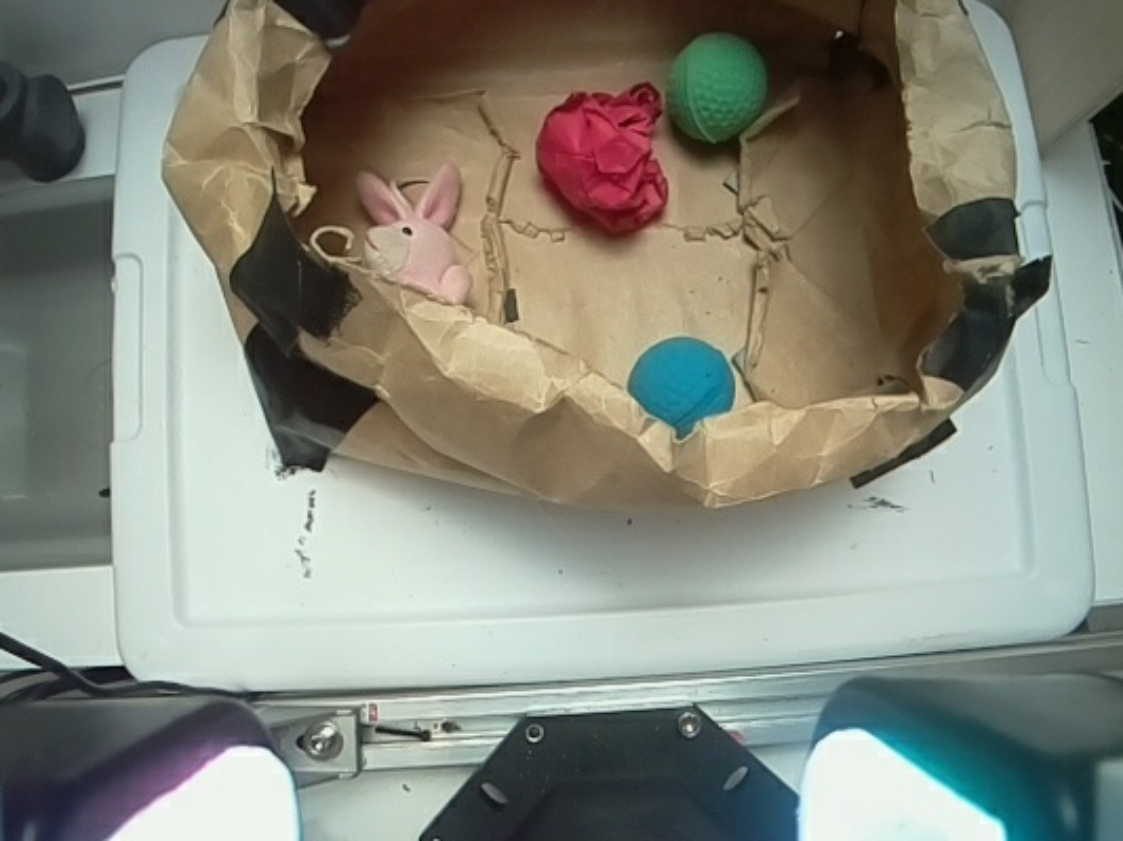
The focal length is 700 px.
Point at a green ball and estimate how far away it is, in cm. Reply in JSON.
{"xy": [719, 87], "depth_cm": 27.0}
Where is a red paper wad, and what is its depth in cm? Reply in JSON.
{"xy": [603, 157], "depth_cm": 26.1}
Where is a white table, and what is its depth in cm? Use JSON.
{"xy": [582, 584], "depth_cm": 29.3}
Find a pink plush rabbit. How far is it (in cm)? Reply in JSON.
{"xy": [414, 228], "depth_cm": 27.2}
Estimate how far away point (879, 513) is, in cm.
29.4
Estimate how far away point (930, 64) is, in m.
0.198
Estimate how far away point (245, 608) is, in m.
0.293
